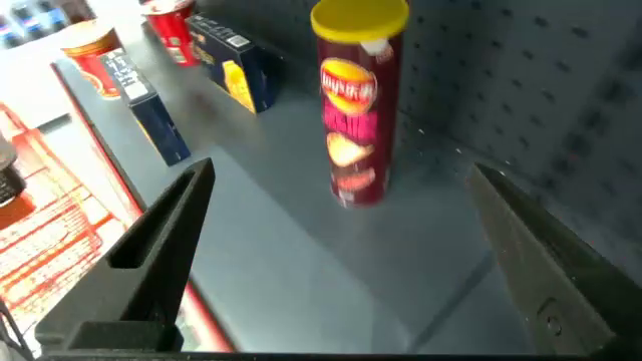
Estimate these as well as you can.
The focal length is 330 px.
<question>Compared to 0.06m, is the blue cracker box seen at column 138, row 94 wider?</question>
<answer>Nope.</answer>
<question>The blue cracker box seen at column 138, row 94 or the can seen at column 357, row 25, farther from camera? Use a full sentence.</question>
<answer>Between the blue cracker box seen at column 138, row 94 and the can seen at column 357, row 25, the object deeper in the scene is the blue cracker box.</answer>
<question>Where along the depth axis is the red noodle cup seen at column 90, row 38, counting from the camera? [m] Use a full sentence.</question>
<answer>Measured from the camera, the red noodle cup seen at column 90, row 38 is 0.504m away.</answer>
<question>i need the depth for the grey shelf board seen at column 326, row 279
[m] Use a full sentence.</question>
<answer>Relative to the camera, the grey shelf board seen at column 326, row 279 sits at a depth of 0.338m.</answer>
